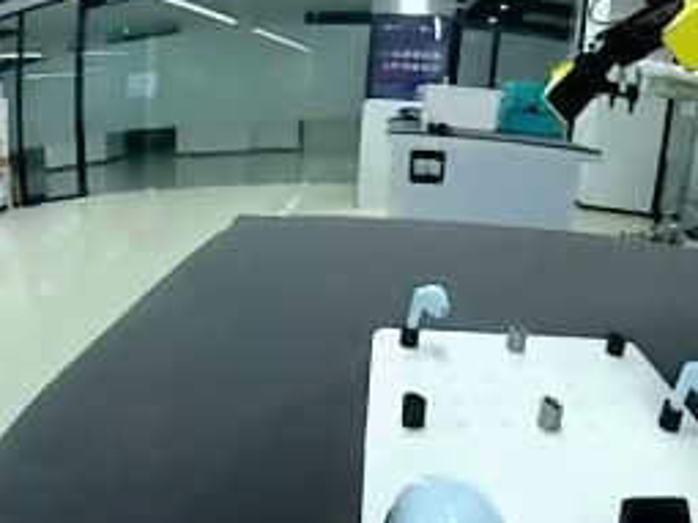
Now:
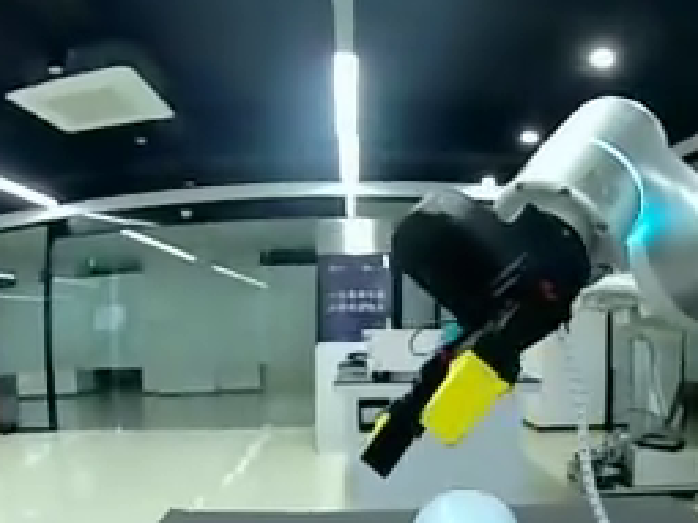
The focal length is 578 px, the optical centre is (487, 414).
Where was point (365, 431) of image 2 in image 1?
[417, 182]
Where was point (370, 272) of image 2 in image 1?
[427, 33]
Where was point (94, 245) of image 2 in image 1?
[129, 12]
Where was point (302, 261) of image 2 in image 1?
[355, 21]
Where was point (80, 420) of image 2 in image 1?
[110, 184]
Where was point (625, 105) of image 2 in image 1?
out of view
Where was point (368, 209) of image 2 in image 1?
out of view
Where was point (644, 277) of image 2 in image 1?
out of view
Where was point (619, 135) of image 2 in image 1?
out of view
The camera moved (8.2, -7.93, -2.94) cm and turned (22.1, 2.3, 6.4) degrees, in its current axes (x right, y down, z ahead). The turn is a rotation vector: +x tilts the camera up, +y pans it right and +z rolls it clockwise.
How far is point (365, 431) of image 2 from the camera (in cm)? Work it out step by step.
Same point in image 1: (417, 182)
Lens distortion: too large to triangulate
Depth by eye ≈ 261.3 cm
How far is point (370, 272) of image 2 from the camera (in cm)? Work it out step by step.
Same point in image 1: (427, 33)
Lens distortion: too large to triangulate
Depth by eye ≈ 427.1 cm
